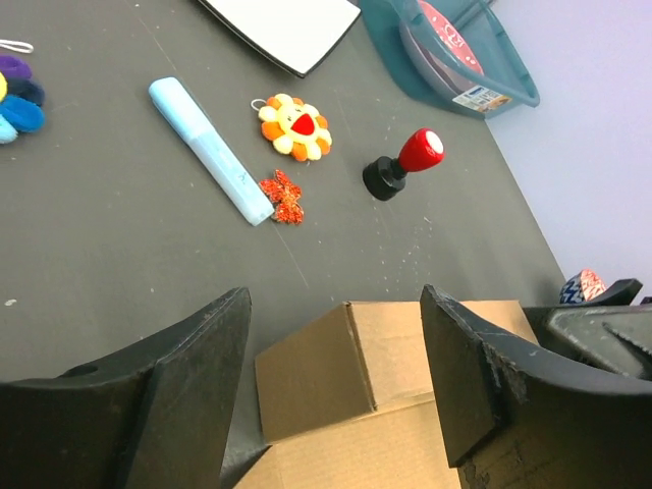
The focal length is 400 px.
How far away from the viewer does the spot at (502, 50) sit? Tell me briefly.
About 72.8 centimeters.
camera to the spot at (87, 161) distance pls
Tell me briefly.
I'd say 23.1 centimeters.
From the spot at (129, 193), how far is the spot at (331, 344)? Tell me briefly.
Roughly 15.3 centimeters in a straight line.
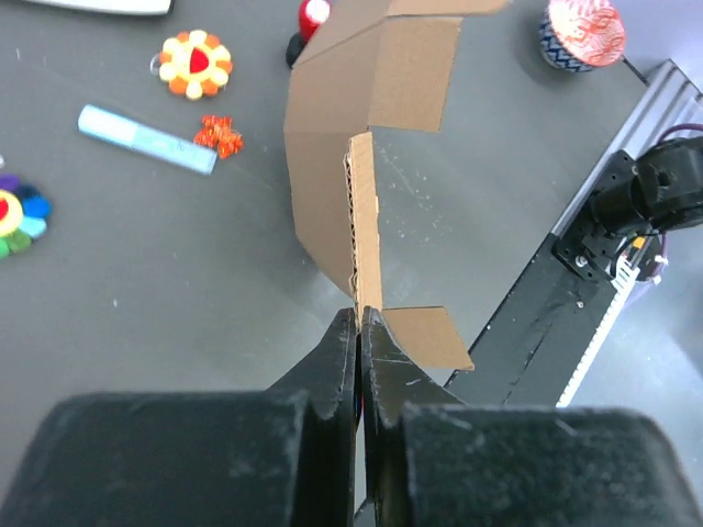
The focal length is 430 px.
How far away from the viewer does the spot at (562, 282) sit? Tell me briefly.
About 50.6 centimeters.
camera to the spot at (622, 390) distance pls
Tell me briefly.
I'd say 50.2 centimeters.
From the spot at (562, 282), how far is the spot at (569, 289)? Tell me briefly.
Roughly 1.1 centimeters in a straight line.
